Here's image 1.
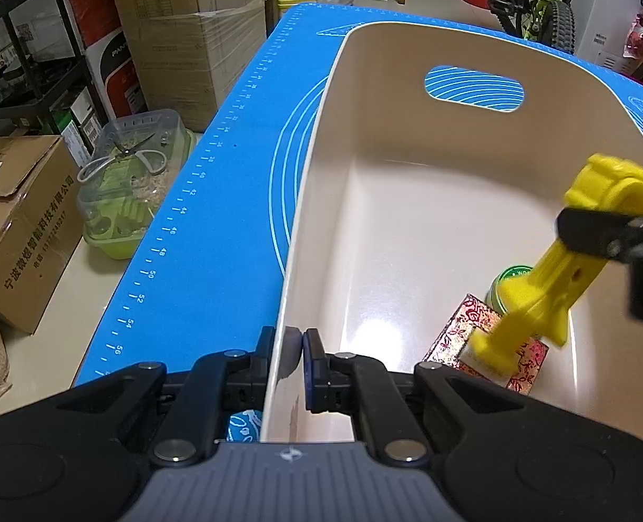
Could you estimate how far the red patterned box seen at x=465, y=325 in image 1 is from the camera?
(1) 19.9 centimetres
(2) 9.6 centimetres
(1) 19.9 centimetres
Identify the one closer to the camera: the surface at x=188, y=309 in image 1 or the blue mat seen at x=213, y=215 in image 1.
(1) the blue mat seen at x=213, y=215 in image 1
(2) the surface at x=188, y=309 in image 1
(2) the surface at x=188, y=309 in image 1
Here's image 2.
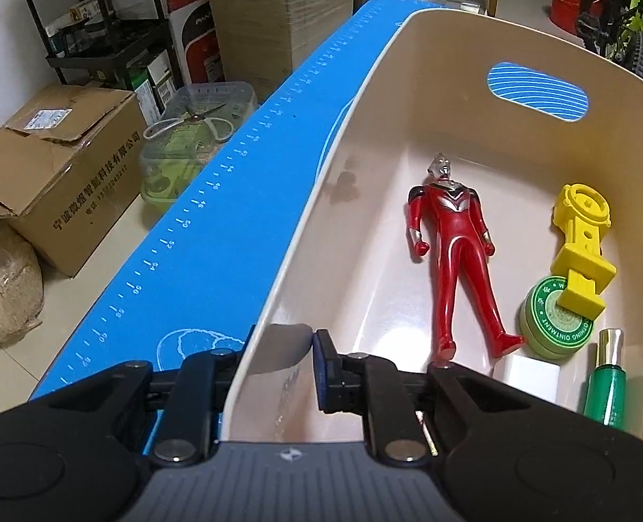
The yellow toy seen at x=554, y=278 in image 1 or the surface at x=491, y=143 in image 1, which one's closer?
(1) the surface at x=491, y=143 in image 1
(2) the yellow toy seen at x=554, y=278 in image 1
(2) the yellow toy seen at x=554, y=278 in image 1
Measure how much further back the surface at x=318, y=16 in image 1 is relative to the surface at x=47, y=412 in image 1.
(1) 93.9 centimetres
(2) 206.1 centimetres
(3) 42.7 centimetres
(3) 42.7 centimetres
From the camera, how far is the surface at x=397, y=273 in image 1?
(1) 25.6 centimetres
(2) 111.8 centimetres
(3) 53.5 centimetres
(1) 25.6 centimetres
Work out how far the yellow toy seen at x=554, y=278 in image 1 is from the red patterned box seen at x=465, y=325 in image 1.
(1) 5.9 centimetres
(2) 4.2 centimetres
(1) 5.9 centimetres
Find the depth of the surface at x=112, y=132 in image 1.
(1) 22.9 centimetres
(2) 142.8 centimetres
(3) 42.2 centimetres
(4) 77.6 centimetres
(4) 77.6 centimetres
